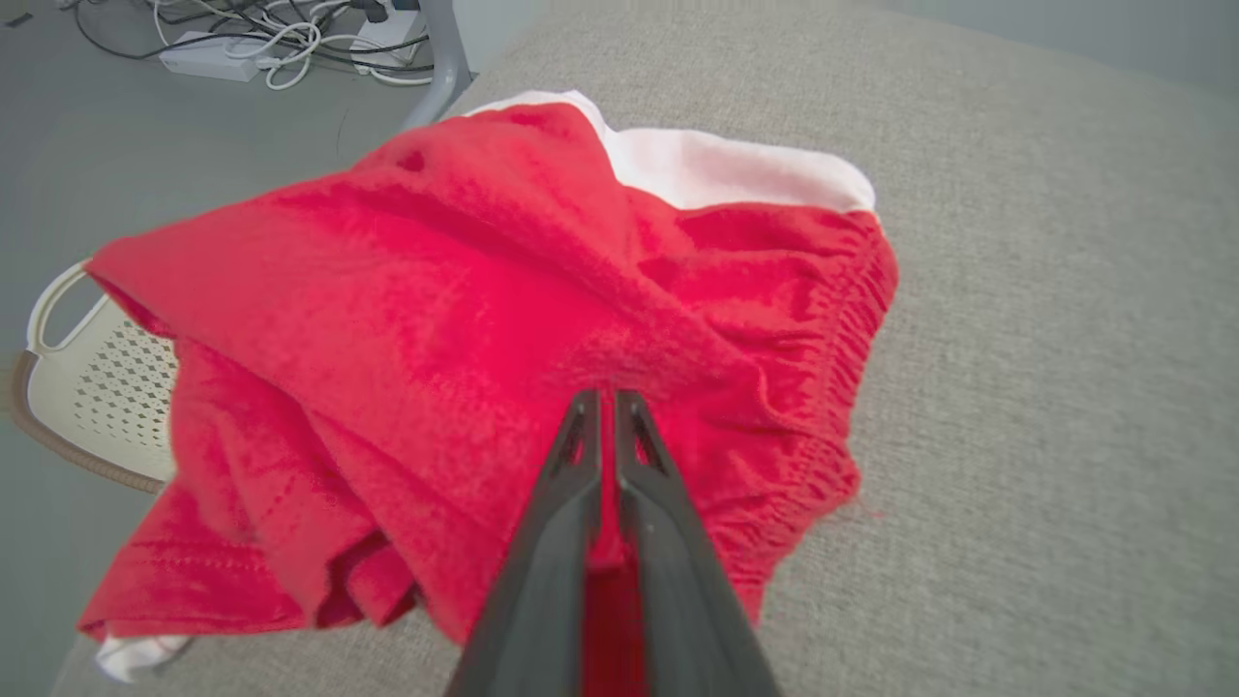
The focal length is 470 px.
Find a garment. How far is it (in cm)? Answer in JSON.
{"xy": [465, 288], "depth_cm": 10.5}
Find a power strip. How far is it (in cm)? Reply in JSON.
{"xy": [213, 58], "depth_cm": 83.5}
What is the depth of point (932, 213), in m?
0.16
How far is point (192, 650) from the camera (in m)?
0.11
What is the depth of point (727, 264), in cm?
11.4
